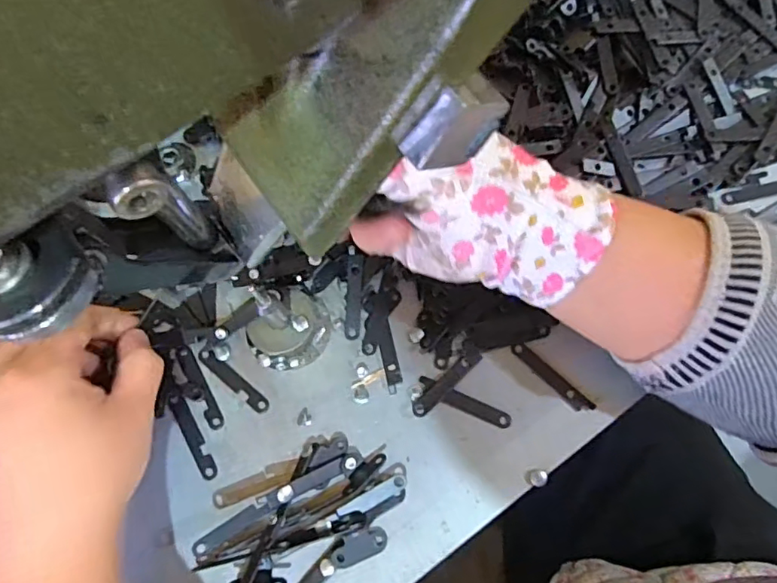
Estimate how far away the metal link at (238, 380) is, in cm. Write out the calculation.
Opposite edges: (200, 351), (267, 410)
Real size ≈ 5.0 cm
Size in pixels = √((267 - 200)² + (410 - 351)²) = 89 px
Focal length ≈ 560 px
Depth = focal length × real size / size in pixels = 560 × 5.0 / 89 = 31.5 cm
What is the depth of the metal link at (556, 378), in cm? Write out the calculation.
Opposite edges: (513, 346), (588, 410)
Real size ≈ 5.5 cm
Size in pixels = √((588 - 513)² + (410 - 346)²) = 99 px
Depth = focal length × real size / size in pixels = 560 × 5.5 / 99 = 31.1 cm
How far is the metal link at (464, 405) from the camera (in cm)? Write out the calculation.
Opposite edges: (419, 382), (510, 424)
Real size ≈ 5.5 cm
Size in pixels = √((510 - 419)² + (424 - 382)²) = 100 px
Depth = focal length × real size / size in pixels = 560 × 5.5 / 100 = 30.8 cm
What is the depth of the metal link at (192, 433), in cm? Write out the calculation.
Opposite edges: (173, 397), (213, 478)
Real size ≈ 5.0 cm
Size in pixels = √((213 - 173)² + (478 - 397)²) = 90 px
Depth = focal length × real size / size in pixels = 560 × 5.0 / 90 = 31.1 cm
